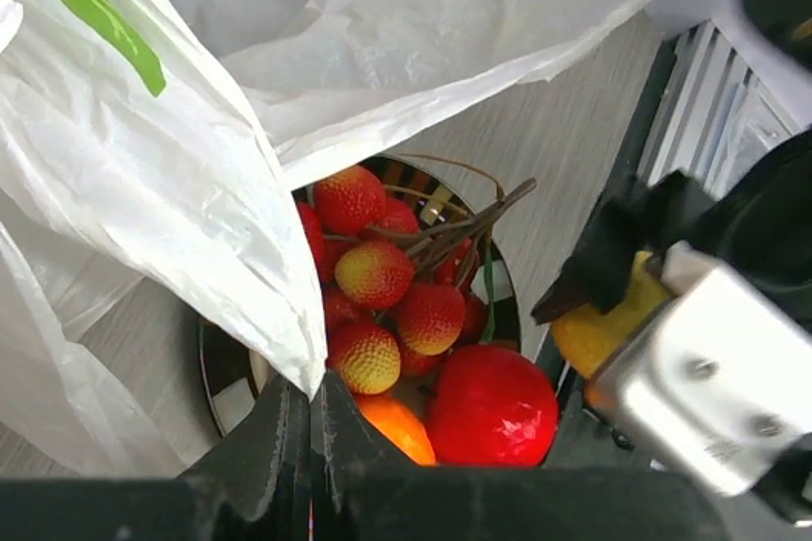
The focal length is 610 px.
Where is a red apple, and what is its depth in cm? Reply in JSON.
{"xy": [492, 404], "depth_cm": 32.2}
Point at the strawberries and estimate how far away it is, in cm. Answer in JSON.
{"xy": [374, 277], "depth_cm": 30.5}
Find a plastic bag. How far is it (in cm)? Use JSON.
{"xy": [105, 192], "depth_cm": 11.4}
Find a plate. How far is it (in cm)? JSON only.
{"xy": [209, 369], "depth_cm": 31.3}
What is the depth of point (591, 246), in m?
0.221
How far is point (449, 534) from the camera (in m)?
0.032
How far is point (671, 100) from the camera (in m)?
0.556
